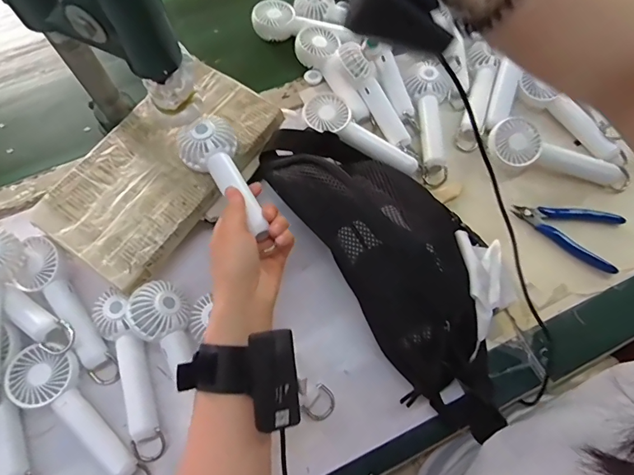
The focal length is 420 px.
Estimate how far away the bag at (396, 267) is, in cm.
40.7
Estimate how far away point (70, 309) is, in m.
0.390
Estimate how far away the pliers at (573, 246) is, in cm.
45.9
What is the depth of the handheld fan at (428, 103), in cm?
49.7
